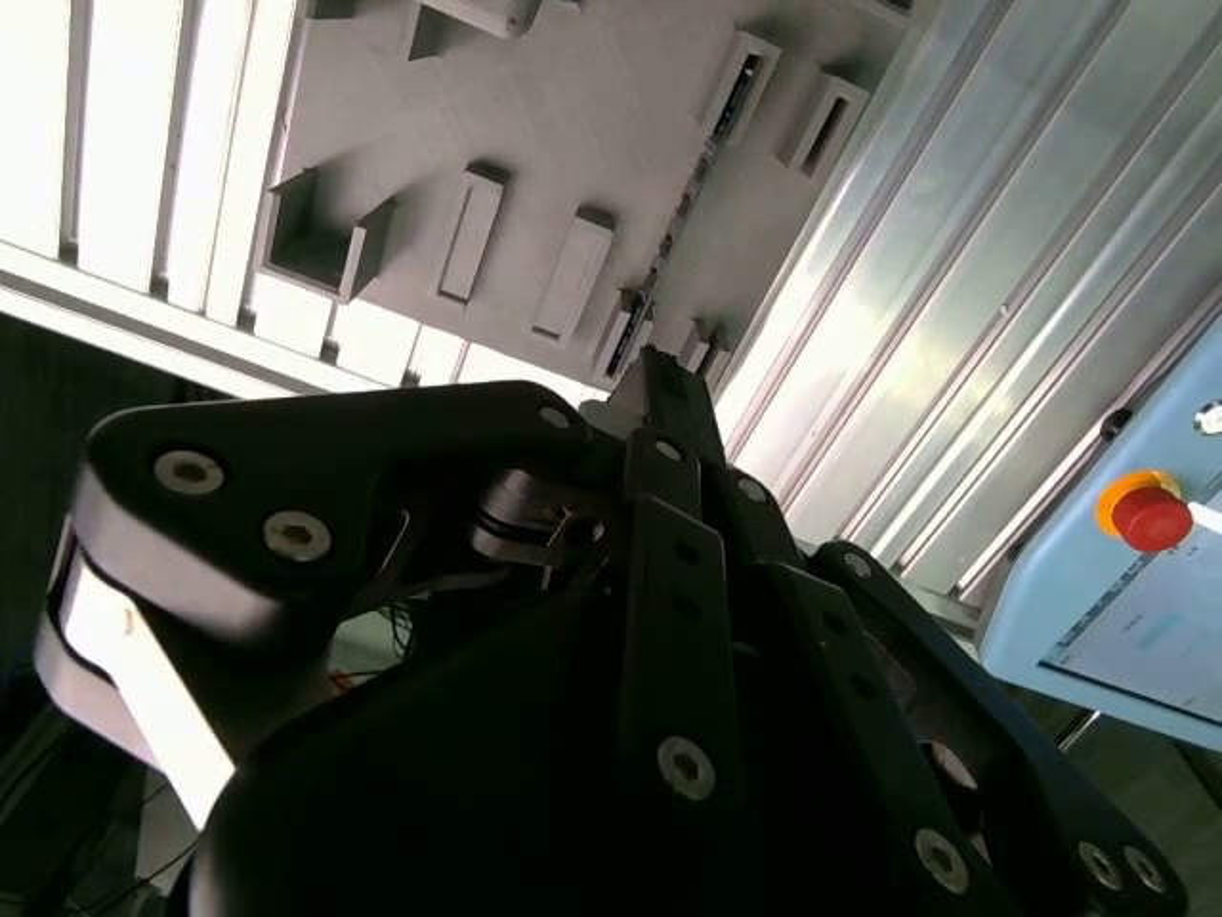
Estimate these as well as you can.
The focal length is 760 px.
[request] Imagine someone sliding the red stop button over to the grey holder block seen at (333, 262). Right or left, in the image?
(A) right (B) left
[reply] B
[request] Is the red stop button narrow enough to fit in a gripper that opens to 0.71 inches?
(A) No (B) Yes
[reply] A
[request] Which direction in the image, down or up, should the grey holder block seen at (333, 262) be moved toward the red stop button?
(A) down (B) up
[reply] A
